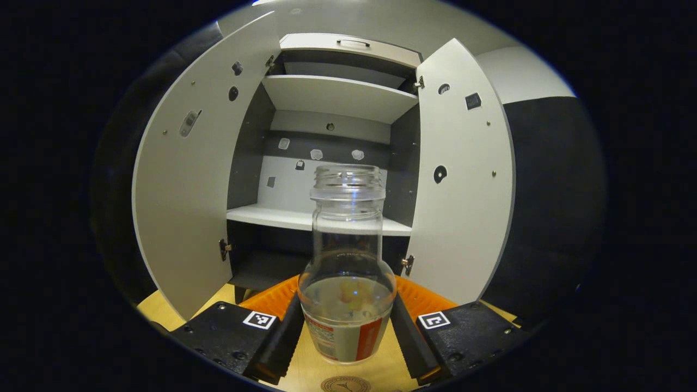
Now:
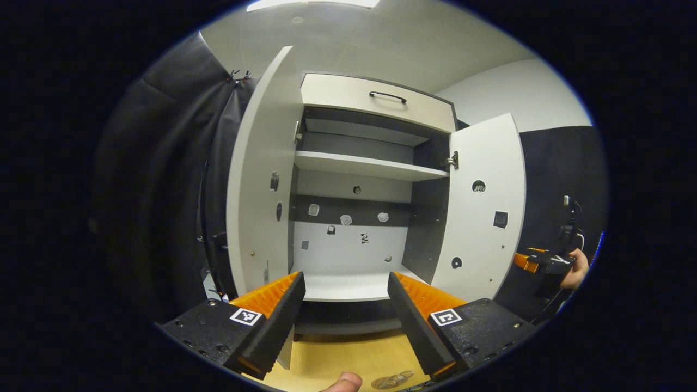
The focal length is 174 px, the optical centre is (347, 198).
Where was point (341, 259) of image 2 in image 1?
[309, 201]
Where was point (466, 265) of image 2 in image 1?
[452, 170]
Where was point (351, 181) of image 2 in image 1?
[325, 118]
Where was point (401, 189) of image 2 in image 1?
[378, 130]
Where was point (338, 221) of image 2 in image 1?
[308, 155]
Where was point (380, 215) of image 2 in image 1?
[354, 153]
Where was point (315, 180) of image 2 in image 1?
[289, 118]
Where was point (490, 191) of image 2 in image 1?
[456, 88]
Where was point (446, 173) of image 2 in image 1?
[415, 96]
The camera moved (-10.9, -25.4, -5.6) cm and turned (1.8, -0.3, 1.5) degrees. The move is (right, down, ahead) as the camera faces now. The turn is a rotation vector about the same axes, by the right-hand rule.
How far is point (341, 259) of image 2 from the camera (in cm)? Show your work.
Same point in image 1: (309, 201)
Lens distortion: too large to triangulate
Depth ≈ 68.0 cm
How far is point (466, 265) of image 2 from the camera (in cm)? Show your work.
Same point in image 1: (452, 170)
Lens distortion: too large to triangulate
Depth ≈ 34.1 cm
